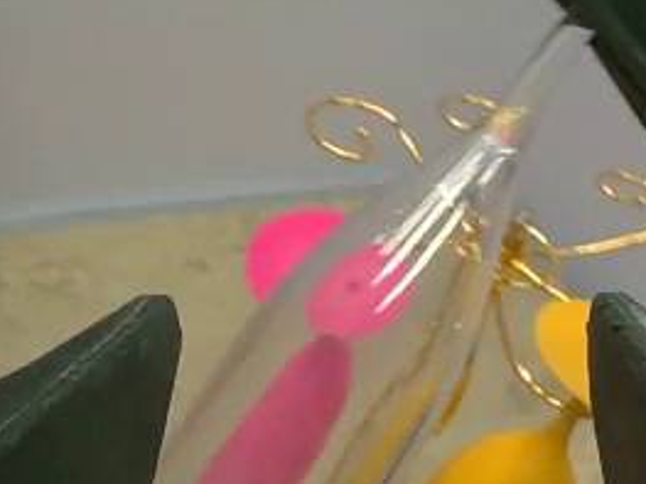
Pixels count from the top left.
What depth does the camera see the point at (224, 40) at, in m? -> 0.874
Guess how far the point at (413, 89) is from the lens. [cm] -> 104.7
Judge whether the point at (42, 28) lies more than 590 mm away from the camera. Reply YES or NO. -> YES
